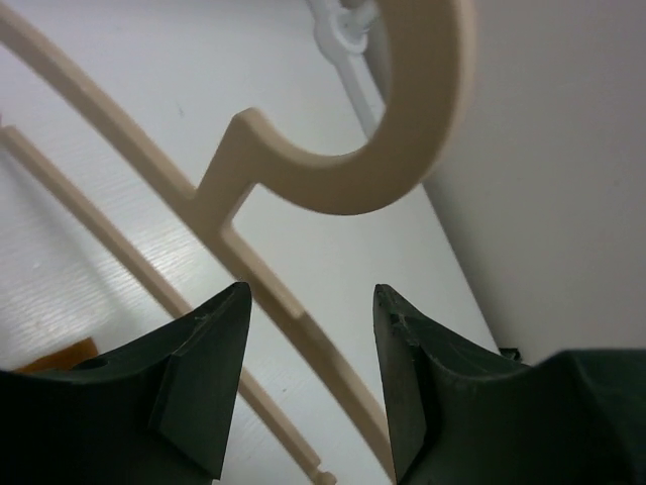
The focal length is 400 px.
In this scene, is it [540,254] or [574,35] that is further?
[540,254]

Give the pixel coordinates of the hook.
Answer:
(404, 152)

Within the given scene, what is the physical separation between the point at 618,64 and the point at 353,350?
361 mm

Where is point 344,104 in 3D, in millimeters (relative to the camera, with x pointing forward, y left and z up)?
(448, -25, 165)

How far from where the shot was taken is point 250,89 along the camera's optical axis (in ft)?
1.200

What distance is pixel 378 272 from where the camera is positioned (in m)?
0.425

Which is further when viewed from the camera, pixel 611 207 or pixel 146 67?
pixel 611 207

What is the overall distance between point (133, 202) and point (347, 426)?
260mm

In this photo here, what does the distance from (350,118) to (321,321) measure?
23.6 centimetres

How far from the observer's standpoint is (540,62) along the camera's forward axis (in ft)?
1.278

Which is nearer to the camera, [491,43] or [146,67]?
[146,67]

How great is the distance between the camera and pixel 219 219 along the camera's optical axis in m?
0.147

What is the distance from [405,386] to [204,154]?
10.90 inches

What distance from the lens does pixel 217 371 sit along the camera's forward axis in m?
0.109

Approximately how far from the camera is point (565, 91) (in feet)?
1.268

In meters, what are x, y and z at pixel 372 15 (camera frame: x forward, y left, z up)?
(0.411, -0.054, 0.247)

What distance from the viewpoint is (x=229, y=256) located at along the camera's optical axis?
0.155 metres

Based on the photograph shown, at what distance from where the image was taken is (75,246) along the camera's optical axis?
0.246 meters
